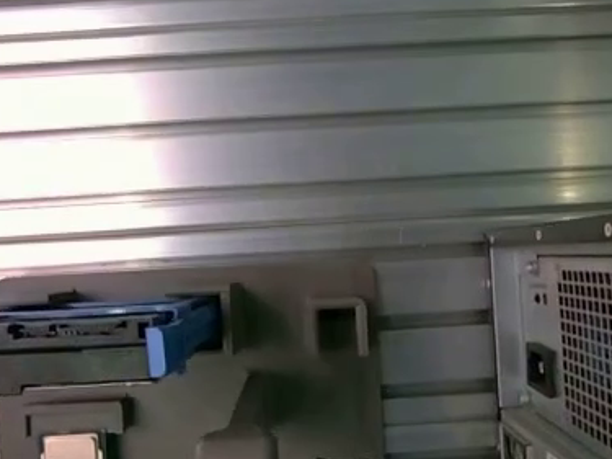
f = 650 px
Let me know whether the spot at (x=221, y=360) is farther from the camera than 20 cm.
yes
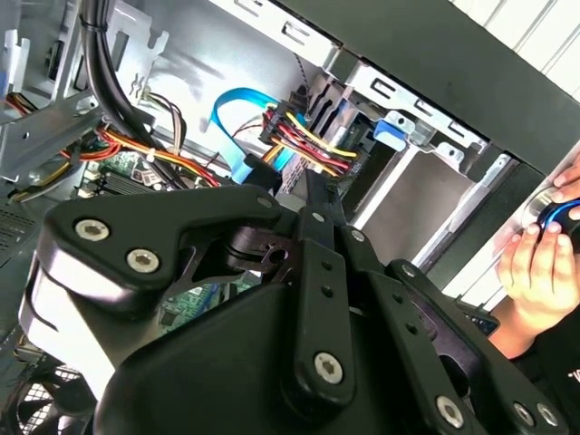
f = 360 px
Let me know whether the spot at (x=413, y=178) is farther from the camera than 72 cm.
no
